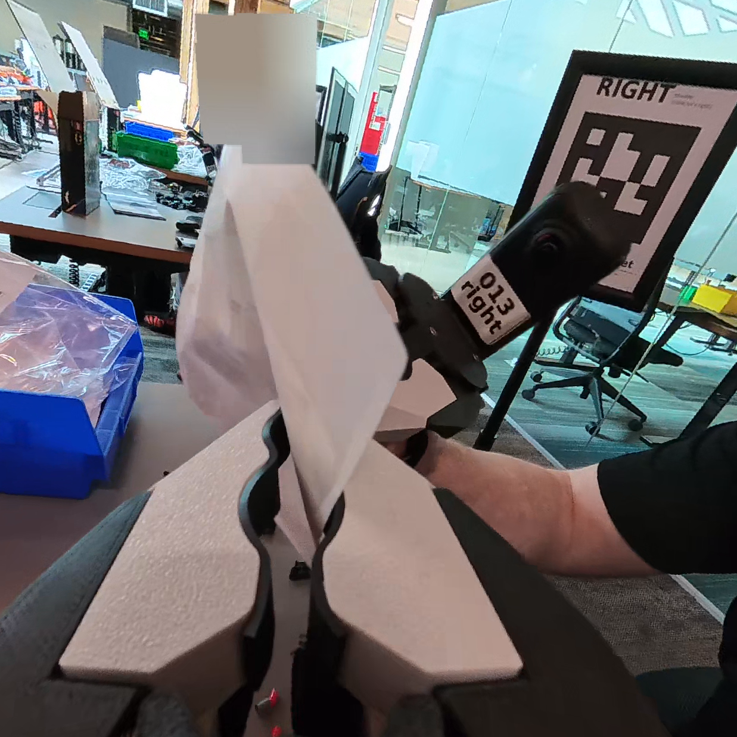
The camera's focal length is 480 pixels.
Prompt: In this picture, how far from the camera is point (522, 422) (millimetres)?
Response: roughly 2708 millimetres

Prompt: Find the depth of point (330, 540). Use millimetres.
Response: roughly 86 millimetres

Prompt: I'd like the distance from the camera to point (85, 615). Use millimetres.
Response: roughly 60 millimetres

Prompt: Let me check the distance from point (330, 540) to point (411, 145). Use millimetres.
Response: roughly 4299 millimetres

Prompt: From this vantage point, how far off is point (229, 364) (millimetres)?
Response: roughly 135 millimetres

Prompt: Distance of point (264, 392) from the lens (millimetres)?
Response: roughly 135 millimetres

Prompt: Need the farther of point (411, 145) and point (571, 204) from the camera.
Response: point (411, 145)

